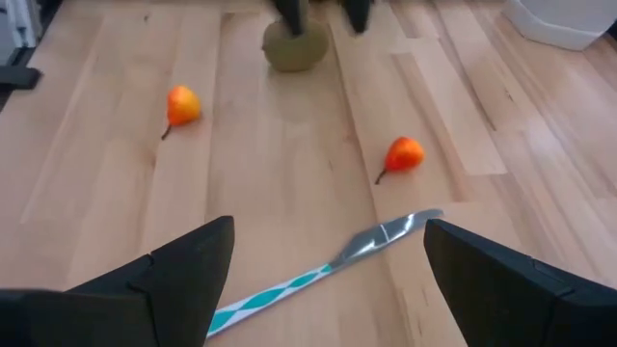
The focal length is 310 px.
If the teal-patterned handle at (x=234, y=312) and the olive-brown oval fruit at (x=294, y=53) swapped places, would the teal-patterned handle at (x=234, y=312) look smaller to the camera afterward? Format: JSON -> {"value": "yes"}
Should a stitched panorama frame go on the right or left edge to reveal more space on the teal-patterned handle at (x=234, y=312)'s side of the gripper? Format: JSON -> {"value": "left"}
